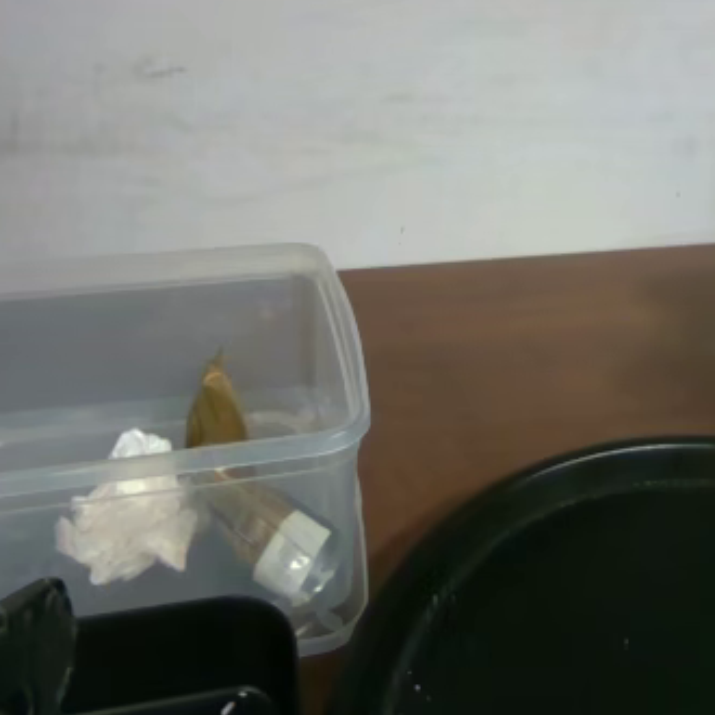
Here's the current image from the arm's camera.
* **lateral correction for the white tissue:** Left.
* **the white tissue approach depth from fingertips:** 4.6 inches.
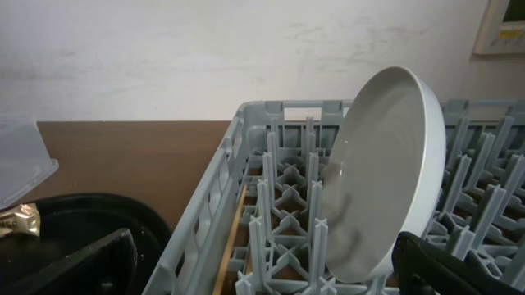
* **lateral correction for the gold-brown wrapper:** Left.
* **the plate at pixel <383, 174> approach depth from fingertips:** 5.1 inches.
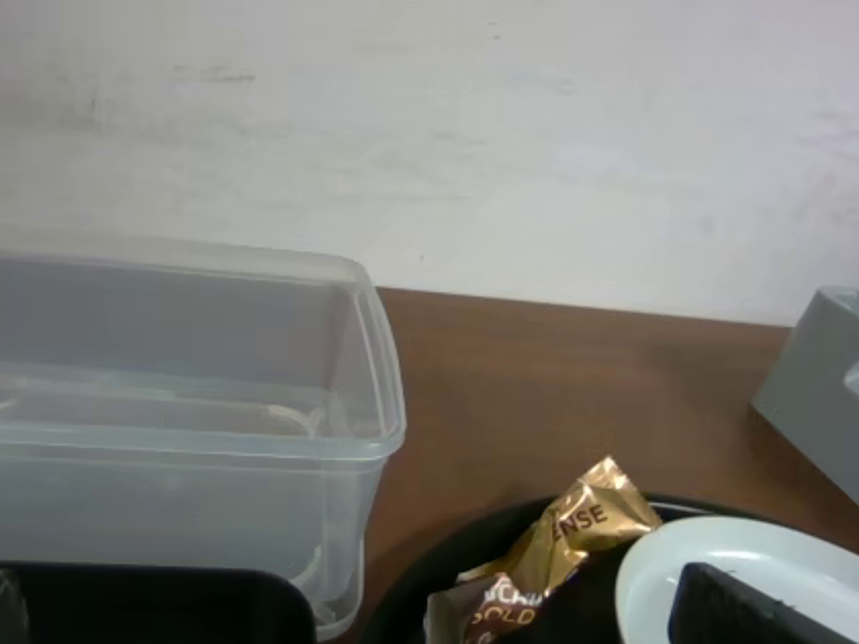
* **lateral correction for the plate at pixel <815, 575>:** Right.
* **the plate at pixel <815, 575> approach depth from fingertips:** 7.6 inches.
